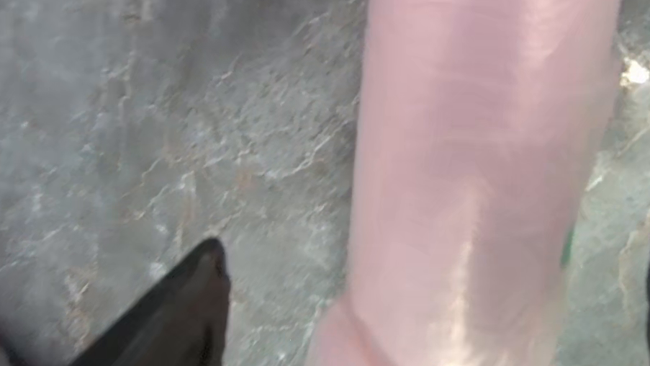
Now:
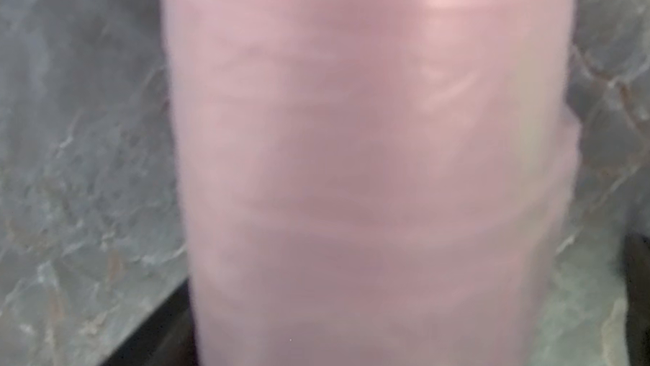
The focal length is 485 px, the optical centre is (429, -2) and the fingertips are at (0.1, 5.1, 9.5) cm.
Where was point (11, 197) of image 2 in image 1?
[173, 116]
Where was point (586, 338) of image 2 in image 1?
[606, 263]
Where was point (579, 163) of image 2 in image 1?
[611, 116]
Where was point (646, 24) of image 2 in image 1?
out of view
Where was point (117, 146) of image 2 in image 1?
[265, 81]
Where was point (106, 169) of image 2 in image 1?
[252, 98]
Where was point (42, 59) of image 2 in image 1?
[221, 9]
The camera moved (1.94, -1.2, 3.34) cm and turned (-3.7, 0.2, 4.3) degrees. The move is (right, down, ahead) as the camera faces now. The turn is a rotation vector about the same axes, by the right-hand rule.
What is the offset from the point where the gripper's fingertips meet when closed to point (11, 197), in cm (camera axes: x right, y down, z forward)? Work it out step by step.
Same point in image 1: (173, 116)
Lens distortion: small
Corrected for the turn = (173, 116) rotated by (3.7, -0.2, -4.3) degrees = (183, 102)
Parallax in x = 183 - 11 = 172 px
Pixels from centre = 183 - 429 = -246 px
Depth = (focal length * move right - pixels from centre * move ahead) / parallax = (485 * 1.94 - (-246) * 3.34) / 172 = (940.9 - (-821.64)) / 172 = 1762.54 / 172 = 10.2 cm
Right of the camera ≈ -8.8 cm
Down from the camera ≈ 3.9 cm
From the fingertips = (right, down, depth) - fingertips = (-8.8, 3.9, 10.2) - (0.1, 5.1, 9.5) = (-8.9, -1.2, 0.7) cm
If I closed now, would that point be between the fingertips? no
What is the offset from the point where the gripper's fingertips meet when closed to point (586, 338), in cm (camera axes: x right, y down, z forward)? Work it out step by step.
Same point in image 1: (606, 263)
Lens distortion: small
Corrected for the turn = (606, 263) rotated by (3.7, -0.2, -4.3) degrees = (616, 210)
Parallax in y = 210 - 338 = -128 px
Pixels from centre = 210 - (-2) = 212 px
Depth = (focal length * move down - pixels from centre * move ahead) / parallax = (485 * (-1.2) - 212 * 3.34) / (-128) = (-582 - 708.08) / (-128) = -1290.08 / (-128) = 10.1 cm
Right of the camera ≈ 3.3 cm
Down from the camera ≈ 6.6 cm
From the fingertips = (right, down, depth) - fingertips = (3.3, 6.6, 10.1) - (0.1, 5.1, 9.5) = (3.2, 1.5, 0.6) cm
If I closed now, would that point be between the fingertips? maybe
